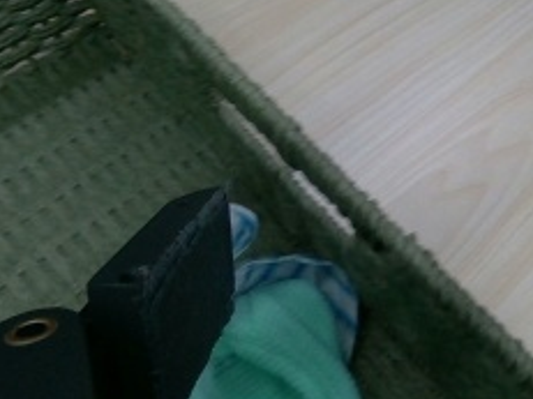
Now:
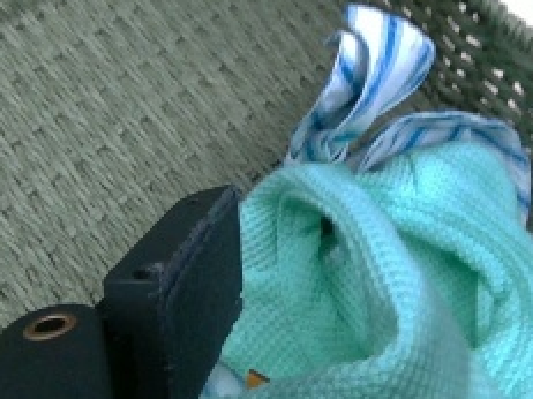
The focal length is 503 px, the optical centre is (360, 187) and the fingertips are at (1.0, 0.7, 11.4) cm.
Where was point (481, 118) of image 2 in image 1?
[311, 260]
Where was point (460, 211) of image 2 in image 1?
[285, 344]
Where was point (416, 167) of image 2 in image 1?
[253, 306]
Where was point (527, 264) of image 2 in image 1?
[334, 387]
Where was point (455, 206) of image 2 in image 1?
[281, 340]
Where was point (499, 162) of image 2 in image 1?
[324, 298]
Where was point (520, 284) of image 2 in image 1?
out of view
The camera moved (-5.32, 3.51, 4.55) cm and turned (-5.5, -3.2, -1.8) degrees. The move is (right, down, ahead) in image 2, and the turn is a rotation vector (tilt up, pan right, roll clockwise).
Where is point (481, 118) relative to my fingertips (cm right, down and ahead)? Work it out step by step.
Same point in image 1: (311, 260)
Lens distortion: small
Without the rotation = (311, 260) rotated by (5.5, 3.2, 1.8) degrees = (338, 210)
Parallax in x = 338 - 481 = -143 px
Pixels from centre = 338 - 360 = -22 px
Depth = (focal length × move right - pixels from centre × move ahead) / parallax = (503 × (-5.32) - (-22) × 4.55) / (-143) = (-2675.96 - (-100.1)) / (-143) = -2575.86 / (-143) = 18.0 cm
Right of the camera = (x - centre x) × depth / focal length = (481 - 360) × 18.0 / 503 = 4.3 cm
Down from the camera = (y - centre y) × depth / focal length = (118 - 187) × 18.0 / 503 = -2.5 cm
Offset = (right, down, depth) - fingertips = (4.3, -2.5, 18.0) - (1.0, 0.7, 11.4) = (3.3, -3.2, 6.6) cm
Between the fingers? no
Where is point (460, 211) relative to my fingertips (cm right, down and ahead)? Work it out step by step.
Same point in image 1: (285, 344)
Lens distortion: small
Without the rotation = (285, 344) rotated by (5.5, 3.2, 1.8) degrees = (311, 290)
Parallax in x = 311 - 460 = -149 px
Pixels from centre = 311 - 360 = -49 px
Depth = (focal length × move right - pixels from centre × move ahead) / parallax = (503 × (-5.32) - (-49) × 4.55) / (-149) = (-2675.96 - (-222.95)) / (-149) = -2453.01 / (-149) = 16.5 cm
Right of the camera = (x - centre x) × depth / focal length = (460 - 360) × 16.5 / 503 = 3.3 cm
Down from the camera = (y - centre y) × depth / focal length = (211 - 187) × 16.5 / 503 = 0.8 cm
Offset = (right, down, depth) - fingertips = (3.3, 0.8, 16.5) - (1.0, 0.7, 11.4) = (2.3, 0.1, 5.1) cm
Between the fingers? no
